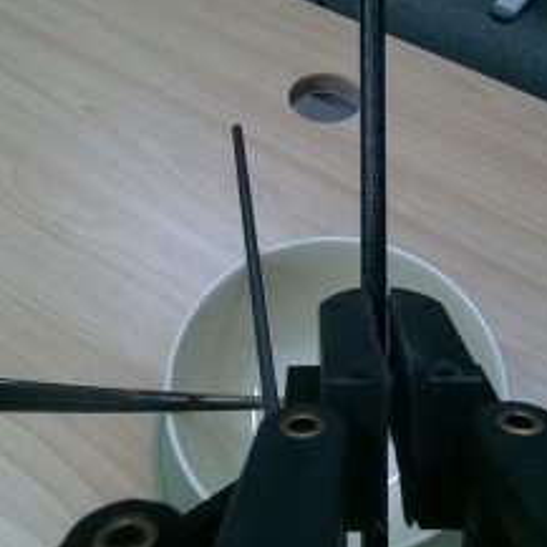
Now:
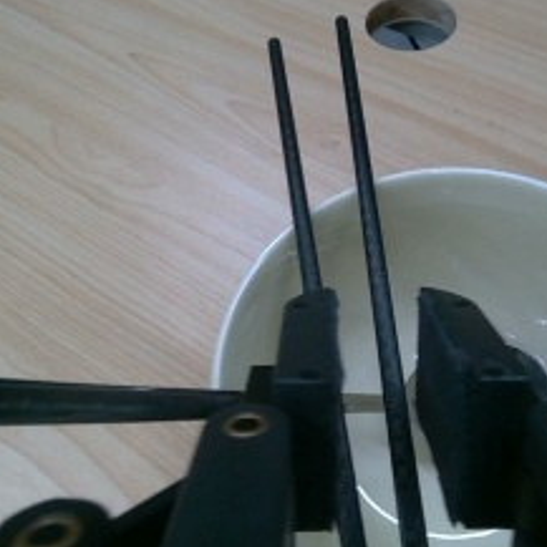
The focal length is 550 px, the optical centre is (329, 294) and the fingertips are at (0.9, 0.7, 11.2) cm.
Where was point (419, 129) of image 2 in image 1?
[327, 189]
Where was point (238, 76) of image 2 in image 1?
[180, 134]
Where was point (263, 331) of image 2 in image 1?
[206, 349]
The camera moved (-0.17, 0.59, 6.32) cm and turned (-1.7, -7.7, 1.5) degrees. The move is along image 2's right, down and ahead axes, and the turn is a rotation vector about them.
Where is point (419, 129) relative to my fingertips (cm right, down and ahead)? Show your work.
Match in image 1: (327, 189)
Lens distortion: small
With the camera's turn undone = (327, 189) rotated by (1.7, 7.7, -1.5) degrees = (399, 170)
Shift in y = 170 - 129 = 41 px
Pixels from centre = 170 - 294 = -124 px
Depth = (focal length * move down - pixels from centre * move ahead) / shift = (550 * 0.59 - (-124) * 6.32) / 41 = (324.5 - (-783.68)) / 41 = 1108.18 / 41 = 27.0 cm
Right of the camera = (x - centre x) * depth / focal length = (419 - 329) * 27.0 / 550 = 4.4 cm
Down from the camera = (y - centre y) * depth / focal length = (129 - 294) * 27.0 / 550 = -8.1 cm
From the fingertips = (right, down, depth) - fingertips = (4.4, -8.1, 27.0) - (0.9, 0.7, 11.2) = (3.5, -8.8, 15.8) cm
If I closed now, would that point be between the fingertips? no
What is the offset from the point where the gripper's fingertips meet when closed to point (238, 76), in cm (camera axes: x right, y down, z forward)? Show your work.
Match in image 1: (180, 134)
Lens distortion: small
With the camera's turn undone = (180, 134) rotated by (1.7, 7.7, -1.5) degrees = (252, 124)
Shift in y = 124 - 76 = 48 px
Pixels from centre = 124 - 294 = -170 px
Depth = (focal length * move down - pixels from centre * move ahead) / shift = (550 * 0.59 - (-170) * 6.32) / 48 = (324.5 - (-1074.4)) / 48 = 1398.9 / 48 = 29.1 cm
Right of the camera = (x - centre x) * depth / focal length = (238 - 329) * 29.1 / 550 = -4.8 cm
Down from the camera = (y - centre y) * depth / focal length = (76 - 294) * 29.1 / 550 = -11.5 cm
From the fingertips = (right, down, depth) - fingertips = (-4.8, -11.5, 29.1) - (0.9, 0.7, 11.2) = (-5.7, -12.2, 17.9) cm
If I closed now, would that point be between the fingertips? no
